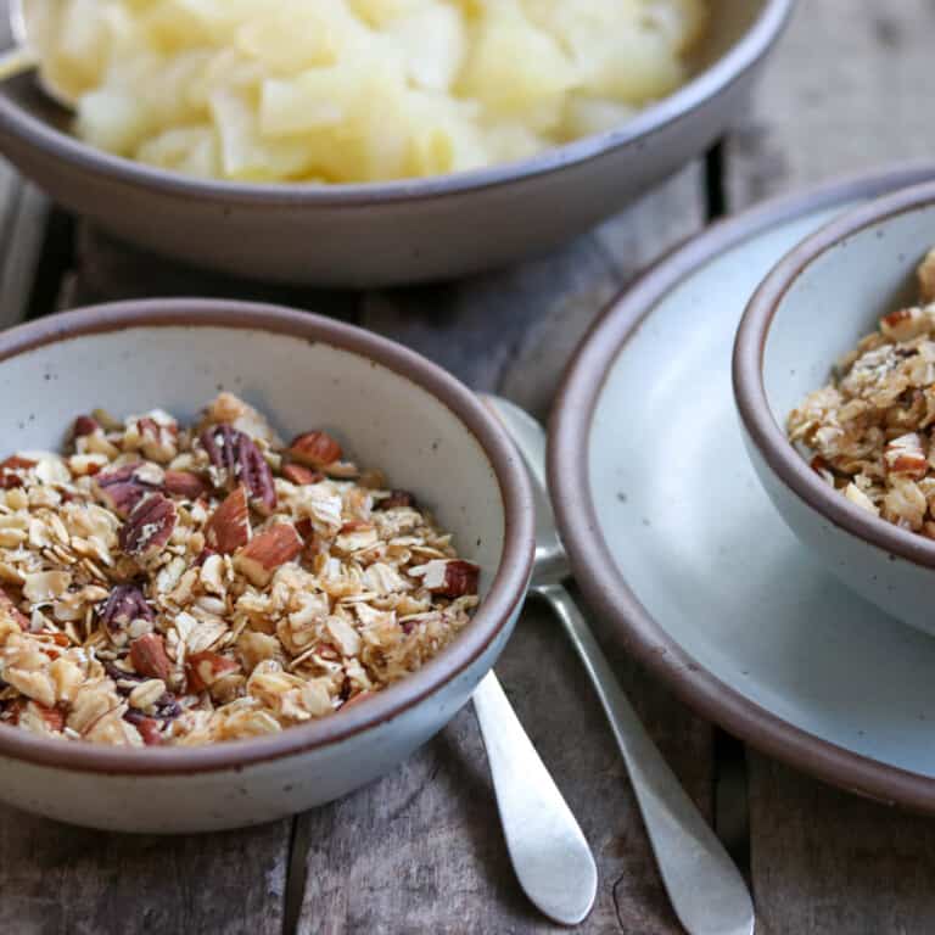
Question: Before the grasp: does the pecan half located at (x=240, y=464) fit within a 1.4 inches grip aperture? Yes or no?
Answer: yes

